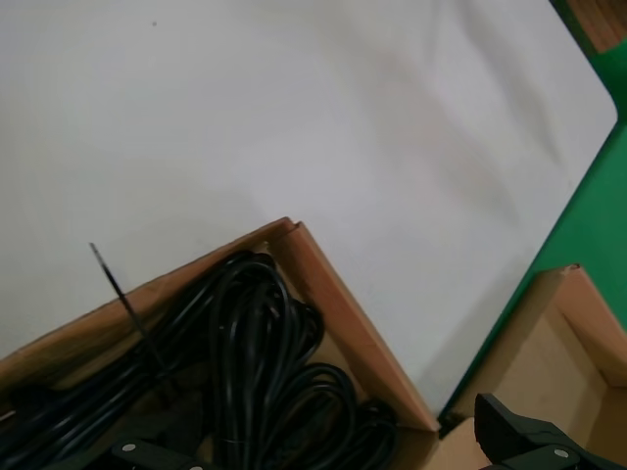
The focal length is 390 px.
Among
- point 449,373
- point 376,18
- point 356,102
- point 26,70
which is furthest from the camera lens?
point 376,18

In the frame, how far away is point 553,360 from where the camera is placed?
44.0cm

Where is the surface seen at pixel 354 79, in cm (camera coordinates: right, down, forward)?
(4.0, -16.4, 39.8)

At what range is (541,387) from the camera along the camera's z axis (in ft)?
1.374

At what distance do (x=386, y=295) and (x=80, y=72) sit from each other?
0.292 metres

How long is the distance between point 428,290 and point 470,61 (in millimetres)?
345

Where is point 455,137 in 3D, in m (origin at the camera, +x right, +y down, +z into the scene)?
(0.166, -0.119, 0.456)

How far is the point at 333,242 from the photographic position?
1.087 ft

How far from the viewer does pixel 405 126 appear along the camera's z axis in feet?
1.369

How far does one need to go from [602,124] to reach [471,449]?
66.3cm

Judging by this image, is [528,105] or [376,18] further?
[528,105]

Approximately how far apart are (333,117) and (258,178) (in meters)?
0.110

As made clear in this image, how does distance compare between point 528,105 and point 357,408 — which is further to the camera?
point 528,105

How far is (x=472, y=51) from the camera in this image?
0.532 meters

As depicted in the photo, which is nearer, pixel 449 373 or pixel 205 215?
pixel 205 215

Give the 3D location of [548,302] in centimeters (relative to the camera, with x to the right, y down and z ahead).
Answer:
(24.0, 6.7, 39.3)

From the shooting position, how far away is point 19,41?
24.8 centimetres

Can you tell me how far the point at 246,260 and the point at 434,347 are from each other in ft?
0.676

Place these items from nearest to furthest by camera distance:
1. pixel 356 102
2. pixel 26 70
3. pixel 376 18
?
pixel 26 70, pixel 356 102, pixel 376 18

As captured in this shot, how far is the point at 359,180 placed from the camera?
36.4cm

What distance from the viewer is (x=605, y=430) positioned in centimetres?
43.4

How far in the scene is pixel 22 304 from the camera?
214 millimetres

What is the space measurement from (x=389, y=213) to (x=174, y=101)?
212 millimetres
